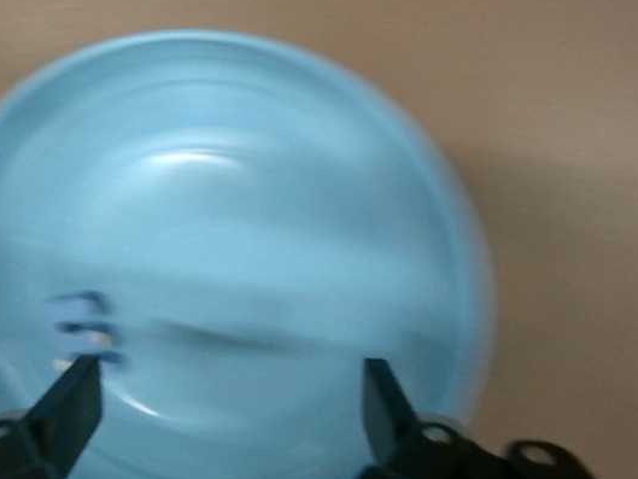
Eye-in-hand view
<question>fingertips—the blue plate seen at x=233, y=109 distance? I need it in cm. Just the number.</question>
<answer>9.9</answer>
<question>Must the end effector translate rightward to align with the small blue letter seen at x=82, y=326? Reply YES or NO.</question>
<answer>NO</answer>
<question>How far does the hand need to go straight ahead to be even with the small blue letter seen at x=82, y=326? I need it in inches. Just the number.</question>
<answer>1.0</answer>
